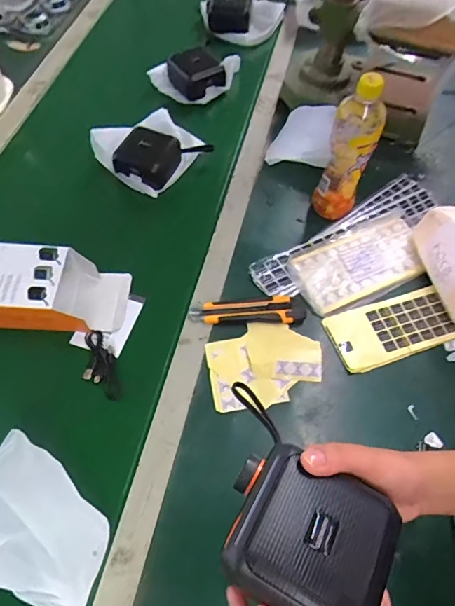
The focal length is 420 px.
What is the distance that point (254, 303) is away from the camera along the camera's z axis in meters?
0.590

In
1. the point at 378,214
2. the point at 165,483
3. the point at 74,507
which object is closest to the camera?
the point at 74,507

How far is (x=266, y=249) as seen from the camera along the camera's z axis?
0.682 m

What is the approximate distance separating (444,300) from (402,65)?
19.91 inches

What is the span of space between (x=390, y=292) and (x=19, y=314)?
51.3 cm

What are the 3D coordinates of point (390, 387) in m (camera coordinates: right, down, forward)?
(0.216, 0.112, 0.548)

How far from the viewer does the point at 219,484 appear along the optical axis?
480 millimetres

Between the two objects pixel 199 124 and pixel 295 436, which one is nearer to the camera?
pixel 295 436

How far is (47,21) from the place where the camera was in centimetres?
93.2

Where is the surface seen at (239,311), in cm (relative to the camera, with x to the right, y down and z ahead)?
(1.7, 1.3, 59.0)

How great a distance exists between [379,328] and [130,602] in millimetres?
449

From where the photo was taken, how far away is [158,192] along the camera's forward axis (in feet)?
2.344

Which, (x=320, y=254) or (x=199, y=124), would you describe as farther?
(x=199, y=124)

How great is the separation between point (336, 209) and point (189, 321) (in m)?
0.298

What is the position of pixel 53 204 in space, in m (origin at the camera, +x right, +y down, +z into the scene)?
(-0.345, -0.195, 0.862)

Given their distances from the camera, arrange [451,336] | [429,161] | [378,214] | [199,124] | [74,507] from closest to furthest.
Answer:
[74,507] → [451,336] → [378,214] → [429,161] → [199,124]

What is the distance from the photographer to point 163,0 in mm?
1202

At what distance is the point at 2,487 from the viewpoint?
16.39 inches

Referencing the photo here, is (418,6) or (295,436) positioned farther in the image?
(418,6)

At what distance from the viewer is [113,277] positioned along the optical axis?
0.617 m

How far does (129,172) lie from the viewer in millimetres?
697

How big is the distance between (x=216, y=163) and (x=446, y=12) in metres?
0.401

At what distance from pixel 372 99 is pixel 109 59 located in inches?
37.44
